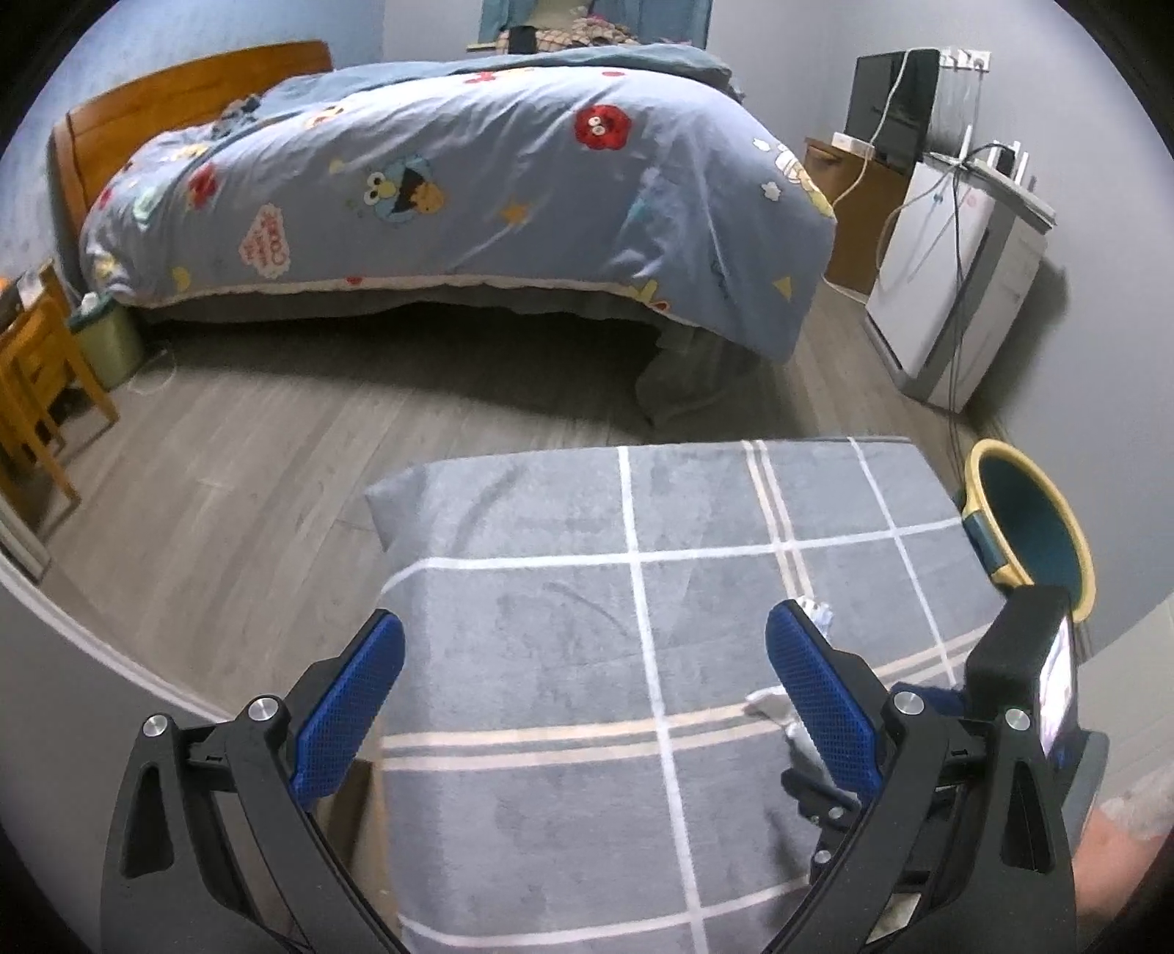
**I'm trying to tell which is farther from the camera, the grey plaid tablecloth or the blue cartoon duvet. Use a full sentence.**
For the grey plaid tablecloth versus the blue cartoon duvet, the deeper object is the blue cartoon duvet.

